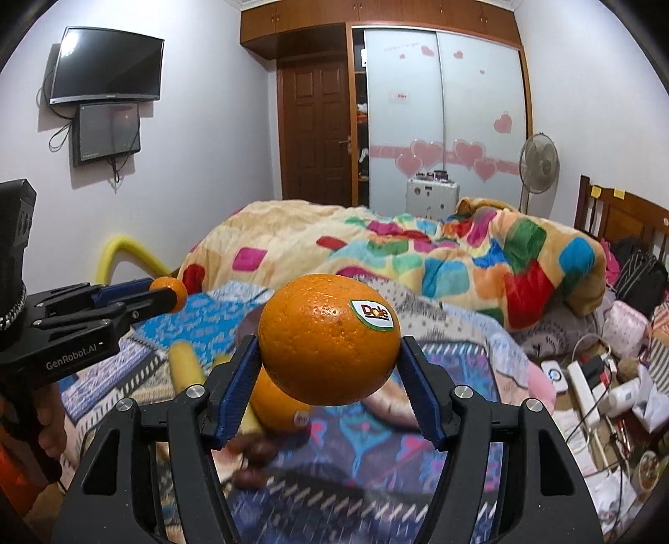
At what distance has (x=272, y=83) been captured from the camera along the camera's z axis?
2.233 m

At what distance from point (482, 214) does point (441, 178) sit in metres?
0.974

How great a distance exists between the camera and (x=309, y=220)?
92.0cm

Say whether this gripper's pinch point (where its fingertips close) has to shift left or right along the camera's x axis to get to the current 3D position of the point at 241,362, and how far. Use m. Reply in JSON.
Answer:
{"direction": "left", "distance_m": 0.034}

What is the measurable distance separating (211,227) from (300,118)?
60.78 inches

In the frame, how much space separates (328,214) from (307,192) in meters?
1.845

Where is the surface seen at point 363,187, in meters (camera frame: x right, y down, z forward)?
(0.300, -0.749, 2.047)

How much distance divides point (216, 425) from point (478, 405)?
7.9cm

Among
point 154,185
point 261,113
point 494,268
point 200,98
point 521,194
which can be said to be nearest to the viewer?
point 494,268

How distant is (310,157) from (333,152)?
0.256 m

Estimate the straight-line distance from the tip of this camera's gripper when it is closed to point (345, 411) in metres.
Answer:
0.128

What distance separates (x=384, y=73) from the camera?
1543 mm

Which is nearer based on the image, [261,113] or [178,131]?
[178,131]

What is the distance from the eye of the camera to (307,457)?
173 mm

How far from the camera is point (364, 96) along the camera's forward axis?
1.715m

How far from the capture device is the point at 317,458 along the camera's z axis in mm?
172

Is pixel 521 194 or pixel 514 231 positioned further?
pixel 521 194

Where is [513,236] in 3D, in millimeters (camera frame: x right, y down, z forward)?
(516, -113, 575)

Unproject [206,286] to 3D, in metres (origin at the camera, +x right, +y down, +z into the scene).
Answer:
(-0.354, 0.026, 0.704)

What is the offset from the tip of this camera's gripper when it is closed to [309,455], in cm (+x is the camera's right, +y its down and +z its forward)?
(-1.6, 10.8, 4.6)

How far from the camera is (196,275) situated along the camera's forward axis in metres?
0.712

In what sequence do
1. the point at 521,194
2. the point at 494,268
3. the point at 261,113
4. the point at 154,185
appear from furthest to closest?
the point at 261,113 > the point at 521,194 > the point at 154,185 > the point at 494,268

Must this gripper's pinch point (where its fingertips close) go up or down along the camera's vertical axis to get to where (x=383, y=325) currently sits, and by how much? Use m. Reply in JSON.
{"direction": "up", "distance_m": 0.018}

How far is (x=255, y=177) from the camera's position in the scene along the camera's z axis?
2355 mm

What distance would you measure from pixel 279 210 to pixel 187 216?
3.307 feet

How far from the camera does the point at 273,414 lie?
176mm
